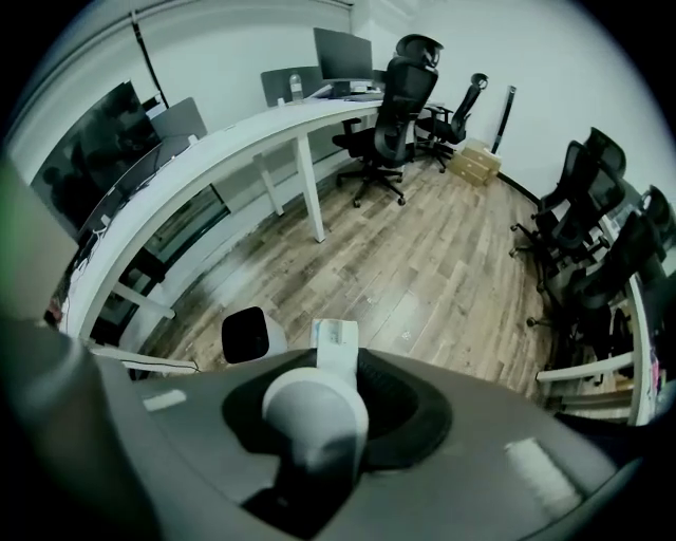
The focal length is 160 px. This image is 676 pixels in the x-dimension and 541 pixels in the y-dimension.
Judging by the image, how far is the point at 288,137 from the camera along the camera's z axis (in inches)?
18.67

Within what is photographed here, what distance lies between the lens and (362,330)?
2.631 ft

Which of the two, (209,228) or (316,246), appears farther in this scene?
(209,228)

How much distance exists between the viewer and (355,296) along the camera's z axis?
2.940 feet

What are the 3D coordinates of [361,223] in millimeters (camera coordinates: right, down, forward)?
(178, -357, 1160)

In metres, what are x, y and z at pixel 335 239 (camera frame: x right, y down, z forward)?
(-0.019, -0.223, 1.103)

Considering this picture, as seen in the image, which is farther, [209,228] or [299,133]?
[209,228]

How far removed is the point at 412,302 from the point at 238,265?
1200 millimetres

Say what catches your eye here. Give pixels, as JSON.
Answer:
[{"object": "dustpan", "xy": [333, 337]}, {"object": "white handle", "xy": [314, 407]}, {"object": "cardboard box", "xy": [479, 157]}]

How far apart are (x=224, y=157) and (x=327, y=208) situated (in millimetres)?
971

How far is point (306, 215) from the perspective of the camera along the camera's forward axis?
4.100ft

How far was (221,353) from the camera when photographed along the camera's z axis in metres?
0.77

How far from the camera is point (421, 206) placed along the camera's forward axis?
1.22 meters

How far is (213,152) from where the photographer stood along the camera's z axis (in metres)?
0.35

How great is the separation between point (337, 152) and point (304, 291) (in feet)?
5.46

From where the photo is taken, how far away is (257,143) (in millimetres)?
393

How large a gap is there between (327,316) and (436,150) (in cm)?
230.3

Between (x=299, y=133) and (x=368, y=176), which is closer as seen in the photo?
(x=299, y=133)
